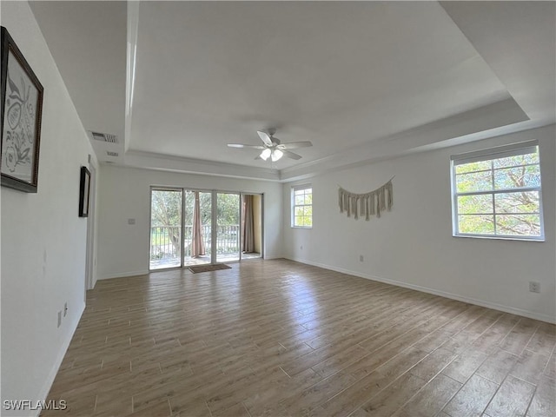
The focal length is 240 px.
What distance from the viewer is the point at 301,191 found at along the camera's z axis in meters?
6.95

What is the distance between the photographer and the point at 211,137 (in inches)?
160

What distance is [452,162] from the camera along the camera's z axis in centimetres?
380

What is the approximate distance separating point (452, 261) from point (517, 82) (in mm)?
2626

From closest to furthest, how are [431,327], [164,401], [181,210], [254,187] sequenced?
1. [164,401]
2. [431,327]
3. [181,210]
4. [254,187]

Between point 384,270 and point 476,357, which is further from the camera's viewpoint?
point 384,270

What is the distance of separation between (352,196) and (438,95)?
2.79 metres

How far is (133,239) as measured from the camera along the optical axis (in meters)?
5.17

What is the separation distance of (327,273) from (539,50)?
4.60 m

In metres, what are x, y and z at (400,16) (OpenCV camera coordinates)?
(0.82, -1.29, 1.64)

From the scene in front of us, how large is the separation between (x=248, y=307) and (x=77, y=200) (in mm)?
2392

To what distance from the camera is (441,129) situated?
3.50 m

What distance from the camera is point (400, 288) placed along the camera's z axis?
4.27m

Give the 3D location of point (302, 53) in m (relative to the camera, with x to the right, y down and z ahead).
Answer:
(0.20, -1.27, 2.00)

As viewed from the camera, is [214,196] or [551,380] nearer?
[551,380]

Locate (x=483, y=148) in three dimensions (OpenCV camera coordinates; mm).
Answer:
(2912, -856, 3455)

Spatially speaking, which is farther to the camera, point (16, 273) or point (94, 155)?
point (94, 155)

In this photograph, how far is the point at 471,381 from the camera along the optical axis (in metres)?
1.86

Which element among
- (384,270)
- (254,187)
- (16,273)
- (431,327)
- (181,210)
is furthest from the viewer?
(254,187)

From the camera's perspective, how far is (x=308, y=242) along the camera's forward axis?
21.4 feet

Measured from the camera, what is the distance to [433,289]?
13.0ft

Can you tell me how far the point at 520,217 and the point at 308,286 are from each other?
10.4ft

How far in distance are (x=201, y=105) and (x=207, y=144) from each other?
5.20 ft
